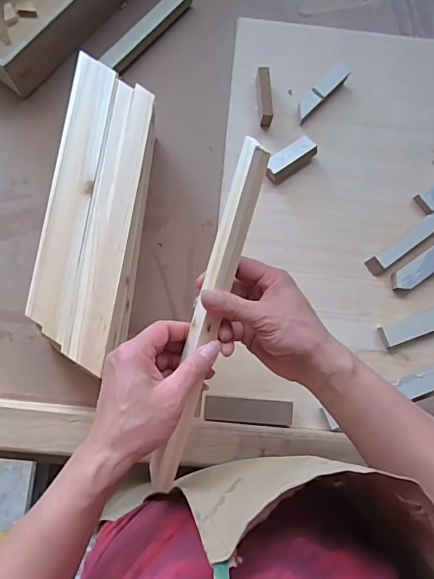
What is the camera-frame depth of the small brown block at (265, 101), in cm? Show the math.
Opposite edges: (261, 66), (267, 128)
Real span across the line of sight ≈ 8.8 cm
Span in pixels = √((267 − 261)² + (128 − 66)²) = 62 px
Focal length ≈ 430 px
Distance from the camera = focal length × real span / span in pixels = 430 × 8.8 / 62 = 61.0 cm
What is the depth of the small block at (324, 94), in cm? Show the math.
Opposite edges: (346, 67), (299, 114)
Real span across the line of sight ≈ 9.7 cm
Span in pixels = √((346 − 299)² + (114 − 67)²) = 66 px
Distance from the camera = focal length × real span / span in pixels = 430 × 9.7 / 66 = 63.2 cm
